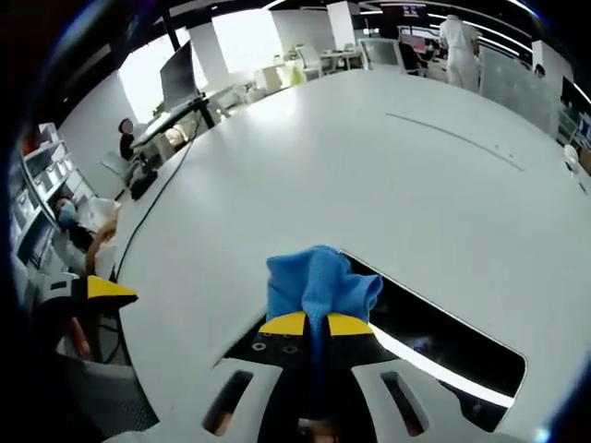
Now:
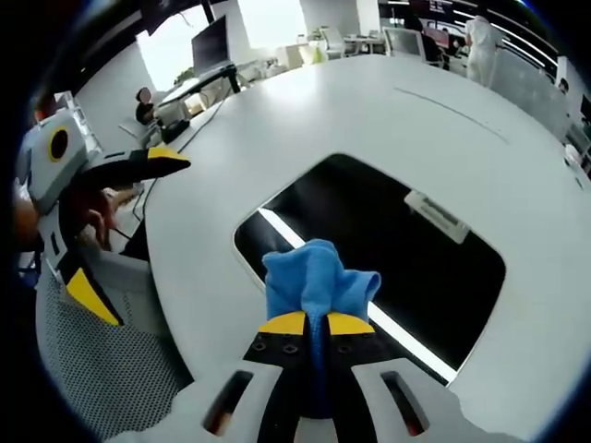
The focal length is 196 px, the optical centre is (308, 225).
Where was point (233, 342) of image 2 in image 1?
out of view
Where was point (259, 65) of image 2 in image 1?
[237, 90]
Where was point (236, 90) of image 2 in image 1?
[210, 125]
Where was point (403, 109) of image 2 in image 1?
[402, 144]
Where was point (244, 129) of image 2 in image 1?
[208, 190]
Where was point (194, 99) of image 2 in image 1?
[173, 130]
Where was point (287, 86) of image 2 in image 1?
[260, 120]
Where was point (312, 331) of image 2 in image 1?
on the gripper
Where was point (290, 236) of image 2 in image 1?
hidden
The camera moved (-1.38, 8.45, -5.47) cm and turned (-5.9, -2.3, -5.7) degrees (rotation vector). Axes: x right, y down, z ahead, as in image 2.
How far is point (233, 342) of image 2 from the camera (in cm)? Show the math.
In image 1: out of view, so can't triangulate
Estimated depth ≈ 12.8 cm
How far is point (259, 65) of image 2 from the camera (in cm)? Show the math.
In image 1: (237, 90)
Lens distortion: too large to triangulate
Estimated depth ≈ 350.6 cm
